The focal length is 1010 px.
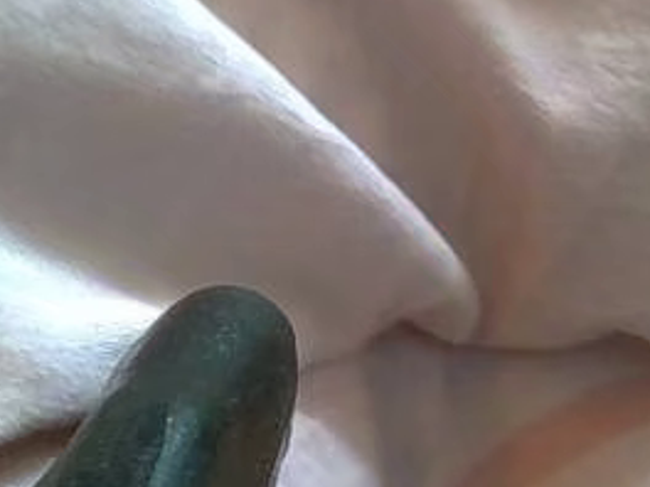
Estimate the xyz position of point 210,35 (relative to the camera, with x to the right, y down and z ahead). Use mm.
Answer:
(-12, -23, 112)

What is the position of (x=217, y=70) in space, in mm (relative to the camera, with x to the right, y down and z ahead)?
(-11, -19, 112)

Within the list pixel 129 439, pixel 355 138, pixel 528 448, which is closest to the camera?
pixel 129 439

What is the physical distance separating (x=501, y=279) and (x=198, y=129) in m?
0.060

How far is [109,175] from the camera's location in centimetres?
10.8

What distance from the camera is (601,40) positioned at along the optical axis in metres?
0.145

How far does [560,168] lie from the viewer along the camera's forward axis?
14.7 cm

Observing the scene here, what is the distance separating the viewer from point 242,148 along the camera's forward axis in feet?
0.373

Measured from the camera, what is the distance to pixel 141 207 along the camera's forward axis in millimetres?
111

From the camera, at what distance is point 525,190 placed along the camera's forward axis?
0.147 metres

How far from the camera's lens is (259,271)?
12.3 centimetres

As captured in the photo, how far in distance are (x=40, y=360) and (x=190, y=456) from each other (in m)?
0.027

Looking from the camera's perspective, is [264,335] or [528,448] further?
[528,448]

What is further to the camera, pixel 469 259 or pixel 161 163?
pixel 469 259

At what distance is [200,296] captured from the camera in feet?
0.337

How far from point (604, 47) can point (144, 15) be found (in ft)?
0.236

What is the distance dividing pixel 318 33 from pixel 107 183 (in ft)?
0.128

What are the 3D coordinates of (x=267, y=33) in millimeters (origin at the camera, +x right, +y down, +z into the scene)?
(-7, -27, 129)

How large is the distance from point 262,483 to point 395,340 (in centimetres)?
5.6

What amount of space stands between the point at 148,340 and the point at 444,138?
61mm

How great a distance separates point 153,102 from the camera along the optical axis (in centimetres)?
10.7

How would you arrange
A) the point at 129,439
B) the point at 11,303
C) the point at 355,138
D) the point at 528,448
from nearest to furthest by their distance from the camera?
the point at 129,439
the point at 11,303
the point at 355,138
the point at 528,448
